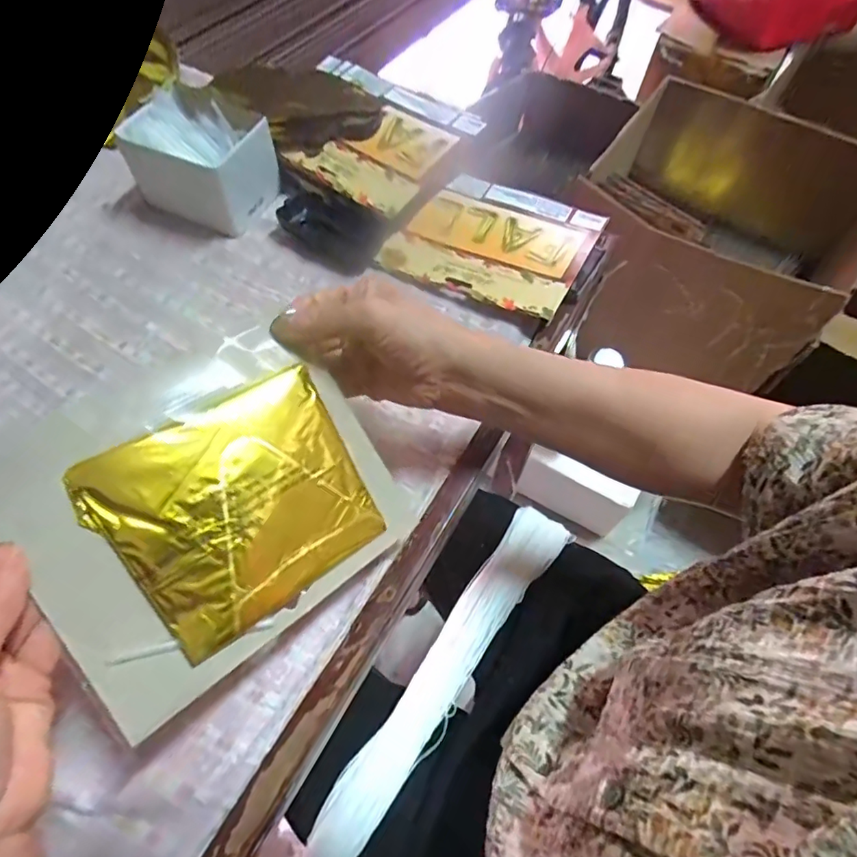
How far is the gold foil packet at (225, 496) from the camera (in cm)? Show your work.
Opposite edges: (80, 526), (325, 404)
Real size ≈ 15.9 cm
Size in the image = √((325 − 80)² + (526 − 404)²) = 274 px
Focal length ≈ 530 px
Distance from the camera = focal length × real size / size in the image = 530 × 15.9 / 274 = 30.8 cm
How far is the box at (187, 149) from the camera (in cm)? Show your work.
Opposite edges: (124, 119), (274, 200)
Real size ≈ 17.5 cm
Size in the image = √((274 − 124)² + (200 − 119)²) = 170 px
Distance from the camera = focal length × real size / size in the image = 530 × 17.5 / 170 = 54.6 cm
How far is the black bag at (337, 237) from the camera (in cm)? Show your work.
Opposite edges: (286, 198), (375, 253)
Real size ≈ 10.6 cm
Size in the image = √((375 − 286)² + (253 − 198)²) = 105 px
Distance from the camera = focal length × real size / size in the image = 530 × 10.6 / 105 = 53.5 cm
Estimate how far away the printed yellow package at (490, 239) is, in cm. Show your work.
Opposite edges: (397, 232), (576, 290)
Real size ≈ 18.8 cm
Size in the image = √((576 − 397)² + (290 − 232)²) = 188 px
Distance from the camera = focal length × real size / size in the image = 530 × 18.8 / 188 = 53.0 cm
